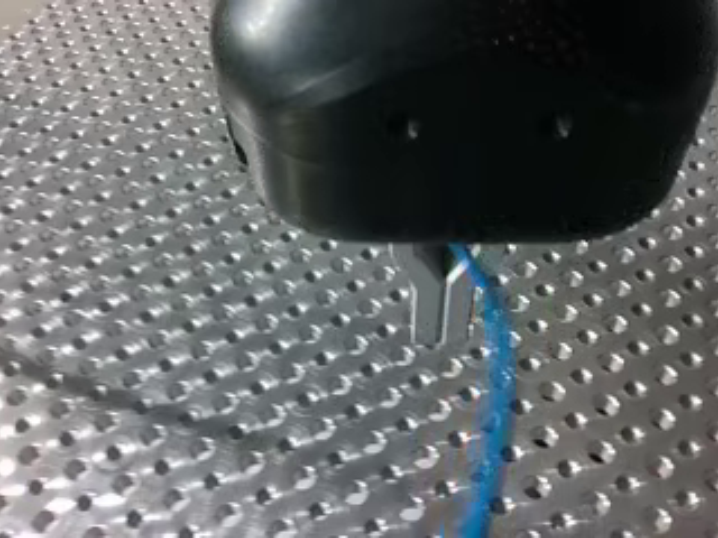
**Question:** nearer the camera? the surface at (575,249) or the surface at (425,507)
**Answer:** the surface at (425,507)

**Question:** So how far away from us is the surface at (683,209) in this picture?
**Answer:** 31.7 centimeters

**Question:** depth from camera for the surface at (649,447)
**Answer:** 24.0 centimeters

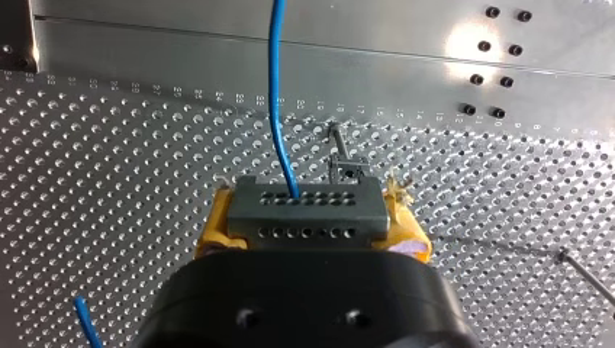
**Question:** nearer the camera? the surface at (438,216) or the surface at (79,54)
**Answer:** the surface at (79,54)

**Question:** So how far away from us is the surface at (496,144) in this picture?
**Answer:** 45.1 centimeters

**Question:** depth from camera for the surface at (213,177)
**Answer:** 45.9 centimeters

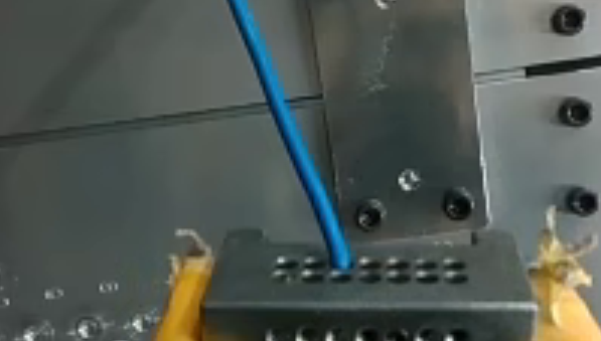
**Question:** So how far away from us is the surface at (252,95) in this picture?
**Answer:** 31.3 centimeters

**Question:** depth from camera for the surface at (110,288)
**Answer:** 33.0 centimeters

